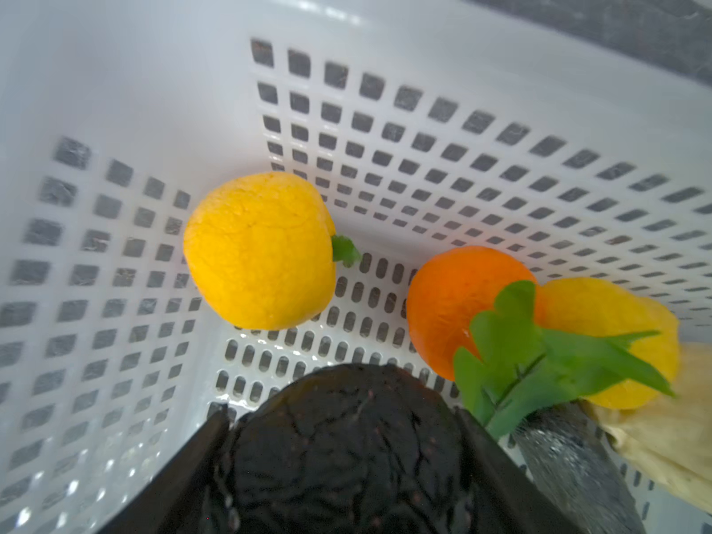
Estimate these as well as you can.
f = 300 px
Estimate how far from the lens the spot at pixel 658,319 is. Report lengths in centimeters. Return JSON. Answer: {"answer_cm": 13.1}
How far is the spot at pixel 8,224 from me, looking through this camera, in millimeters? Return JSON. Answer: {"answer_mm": 70}
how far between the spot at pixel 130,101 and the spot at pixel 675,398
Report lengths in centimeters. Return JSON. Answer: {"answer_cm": 22.4}
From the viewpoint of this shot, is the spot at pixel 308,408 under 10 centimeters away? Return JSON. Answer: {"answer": true}
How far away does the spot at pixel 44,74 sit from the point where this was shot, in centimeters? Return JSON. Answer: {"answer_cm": 6.7}
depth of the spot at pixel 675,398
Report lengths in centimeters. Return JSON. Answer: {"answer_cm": 13.1}
